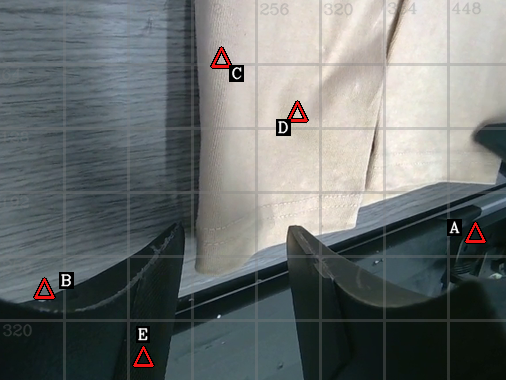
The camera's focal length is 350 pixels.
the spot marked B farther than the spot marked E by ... 4 centimeters
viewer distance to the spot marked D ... 16 centimeters
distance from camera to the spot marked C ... 13 centimeters
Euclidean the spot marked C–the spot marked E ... 10 centimeters
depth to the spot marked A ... 29 centimeters
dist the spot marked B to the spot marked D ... 13 centimeters
